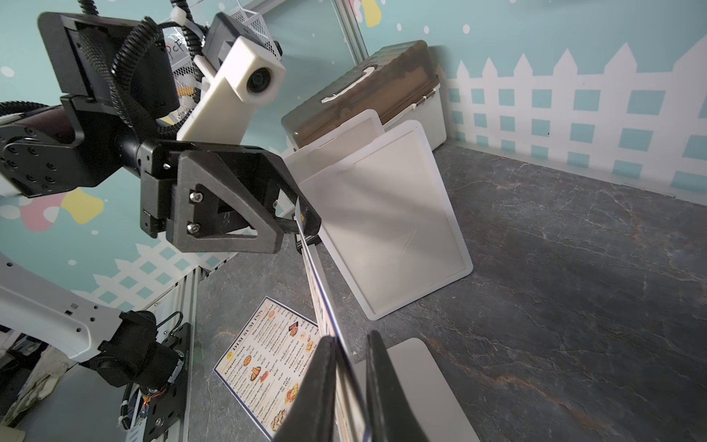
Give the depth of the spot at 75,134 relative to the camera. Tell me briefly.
That's 19.9 cm.

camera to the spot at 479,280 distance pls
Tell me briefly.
It's 34.8 cm away.

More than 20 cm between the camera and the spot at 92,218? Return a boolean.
true

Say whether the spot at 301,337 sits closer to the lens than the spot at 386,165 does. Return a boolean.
false

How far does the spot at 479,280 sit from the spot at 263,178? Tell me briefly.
Around 31.2 cm.

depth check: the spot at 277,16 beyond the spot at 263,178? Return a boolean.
true

